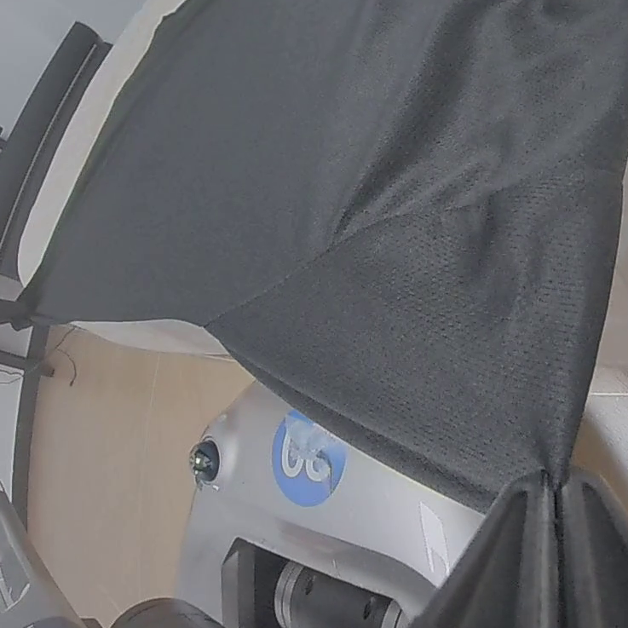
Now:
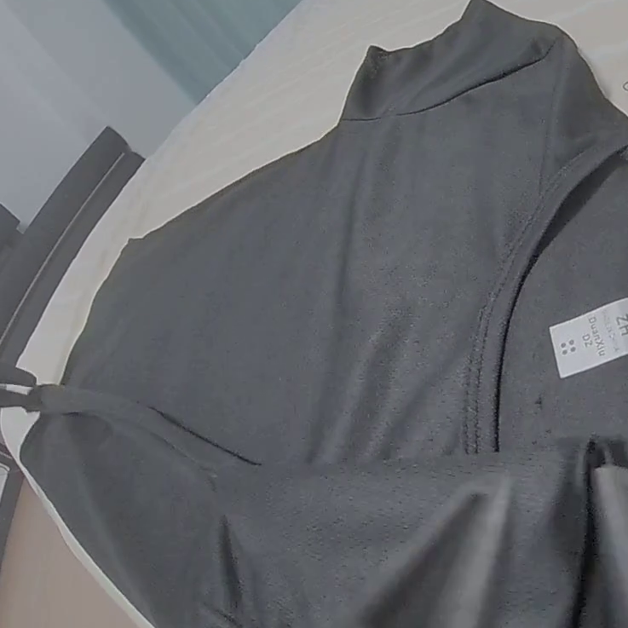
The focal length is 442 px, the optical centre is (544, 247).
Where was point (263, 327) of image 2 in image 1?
out of view
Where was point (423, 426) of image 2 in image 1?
out of view
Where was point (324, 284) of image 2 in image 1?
out of view
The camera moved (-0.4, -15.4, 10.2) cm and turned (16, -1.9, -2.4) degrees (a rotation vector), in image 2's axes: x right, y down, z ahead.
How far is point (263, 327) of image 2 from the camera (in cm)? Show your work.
Match in image 1: out of view, so can't triangulate
Estimated depth ≈ 21.3 cm
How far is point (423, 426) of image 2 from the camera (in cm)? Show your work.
Match in image 1: out of view, so can't triangulate
Estimated depth ≈ 14.7 cm
